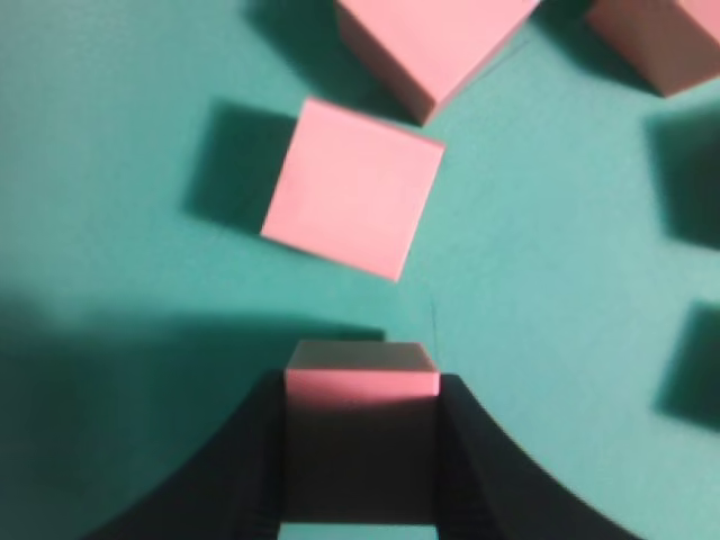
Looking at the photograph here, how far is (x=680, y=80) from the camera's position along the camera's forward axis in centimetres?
13.0

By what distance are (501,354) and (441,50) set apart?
78mm

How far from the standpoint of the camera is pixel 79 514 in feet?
0.479

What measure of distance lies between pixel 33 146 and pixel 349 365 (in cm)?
10.0

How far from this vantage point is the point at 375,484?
106mm

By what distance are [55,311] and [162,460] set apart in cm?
4.8

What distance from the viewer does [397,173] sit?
0.112m

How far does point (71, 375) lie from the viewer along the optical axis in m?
0.144

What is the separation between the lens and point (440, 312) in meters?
0.144

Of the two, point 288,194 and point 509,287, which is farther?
point 509,287

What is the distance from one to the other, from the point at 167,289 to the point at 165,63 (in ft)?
0.189

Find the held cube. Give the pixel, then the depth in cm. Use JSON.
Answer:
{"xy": [360, 379], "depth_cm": 10.5}

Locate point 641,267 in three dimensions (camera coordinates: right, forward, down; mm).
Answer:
(72, 143, 5)

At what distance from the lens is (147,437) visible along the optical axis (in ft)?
0.476

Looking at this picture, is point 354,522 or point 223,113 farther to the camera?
point 223,113

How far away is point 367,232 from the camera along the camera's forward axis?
0.371 feet

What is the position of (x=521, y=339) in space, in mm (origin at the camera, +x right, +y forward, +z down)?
(42, 145, 23)
